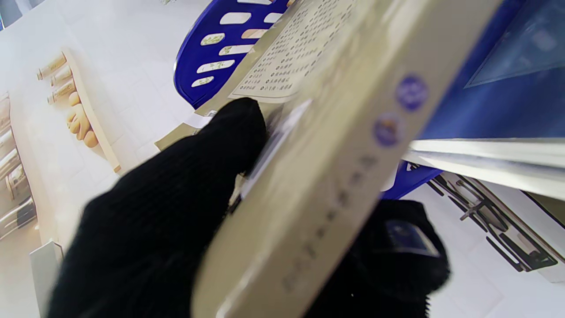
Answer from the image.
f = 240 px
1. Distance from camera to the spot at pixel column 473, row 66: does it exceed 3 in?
Yep.
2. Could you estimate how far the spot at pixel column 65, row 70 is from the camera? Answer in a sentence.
Relative to the camera, the spot at pixel column 65, row 70 sits at a depth of 0.632 m.
